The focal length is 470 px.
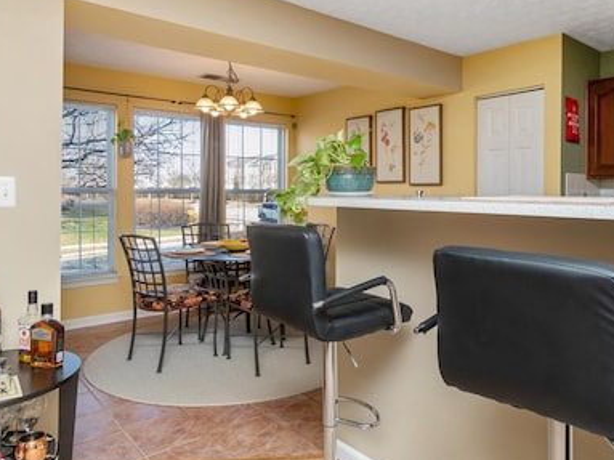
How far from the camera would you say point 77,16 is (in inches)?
93.8

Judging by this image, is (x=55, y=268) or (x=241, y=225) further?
(x=241, y=225)

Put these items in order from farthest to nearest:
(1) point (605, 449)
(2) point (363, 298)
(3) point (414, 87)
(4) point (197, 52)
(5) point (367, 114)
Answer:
(5) point (367, 114)
(3) point (414, 87)
(4) point (197, 52)
(2) point (363, 298)
(1) point (605, 449)

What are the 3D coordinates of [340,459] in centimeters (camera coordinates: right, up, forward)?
(17, -110, 235)

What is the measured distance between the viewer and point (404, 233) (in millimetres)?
1971

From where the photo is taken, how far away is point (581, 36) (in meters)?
3.29

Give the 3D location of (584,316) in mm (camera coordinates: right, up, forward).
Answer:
(506, -156, 834)

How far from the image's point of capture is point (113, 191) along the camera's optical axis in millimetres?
5019

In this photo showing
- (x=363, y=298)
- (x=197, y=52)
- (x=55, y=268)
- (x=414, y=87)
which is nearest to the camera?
(x=363, y=298)

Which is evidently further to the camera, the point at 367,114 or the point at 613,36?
the point at 367,114

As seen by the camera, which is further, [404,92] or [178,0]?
[404,92]

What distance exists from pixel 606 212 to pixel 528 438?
905 mm

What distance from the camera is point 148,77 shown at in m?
5.05

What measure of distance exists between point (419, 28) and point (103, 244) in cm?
379

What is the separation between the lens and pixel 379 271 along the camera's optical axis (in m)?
2.10

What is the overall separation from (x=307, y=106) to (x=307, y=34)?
3.08m

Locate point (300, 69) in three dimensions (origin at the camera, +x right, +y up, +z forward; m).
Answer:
(-0.04, 1.17, 3.35)

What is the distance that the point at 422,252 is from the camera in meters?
1.90

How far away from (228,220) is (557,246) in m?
4.71

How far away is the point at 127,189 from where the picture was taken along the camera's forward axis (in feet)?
16.6

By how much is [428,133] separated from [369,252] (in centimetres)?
260

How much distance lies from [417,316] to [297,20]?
2.03 metres

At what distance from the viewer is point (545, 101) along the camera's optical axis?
3.39 metres
